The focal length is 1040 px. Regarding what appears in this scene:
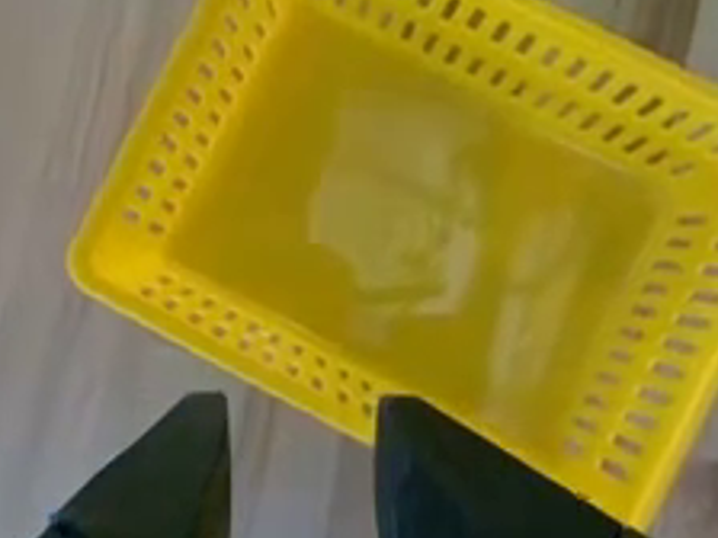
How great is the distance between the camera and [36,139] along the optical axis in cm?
30.3

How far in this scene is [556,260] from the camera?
0.313 m

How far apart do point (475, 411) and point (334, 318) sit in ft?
0.161

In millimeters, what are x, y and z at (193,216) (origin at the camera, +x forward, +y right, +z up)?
(304, -50, 16)

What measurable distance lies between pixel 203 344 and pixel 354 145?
8.3 cm

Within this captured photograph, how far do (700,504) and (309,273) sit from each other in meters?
0.131

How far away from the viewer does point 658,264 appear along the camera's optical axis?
0.309 m

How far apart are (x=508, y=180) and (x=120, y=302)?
0.406 ft

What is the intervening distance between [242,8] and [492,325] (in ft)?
0.383

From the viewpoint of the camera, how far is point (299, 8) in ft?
1.000

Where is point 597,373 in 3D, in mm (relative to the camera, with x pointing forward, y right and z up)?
(311, 67, -30)

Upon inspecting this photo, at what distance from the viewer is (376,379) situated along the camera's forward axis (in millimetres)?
300

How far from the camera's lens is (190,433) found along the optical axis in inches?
3.61

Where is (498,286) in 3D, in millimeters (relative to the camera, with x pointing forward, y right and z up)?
(312, 39, -5)

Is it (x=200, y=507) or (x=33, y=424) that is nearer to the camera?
(x=200, y=507)

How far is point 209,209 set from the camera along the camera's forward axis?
1.001ft

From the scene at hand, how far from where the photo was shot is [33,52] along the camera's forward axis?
0.303m

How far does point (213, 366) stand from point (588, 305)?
0.111 metres

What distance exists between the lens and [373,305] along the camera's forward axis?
30.9 centimetres

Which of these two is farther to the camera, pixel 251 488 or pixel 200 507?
pixel 251 488

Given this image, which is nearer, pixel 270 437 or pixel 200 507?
pixel 200 507
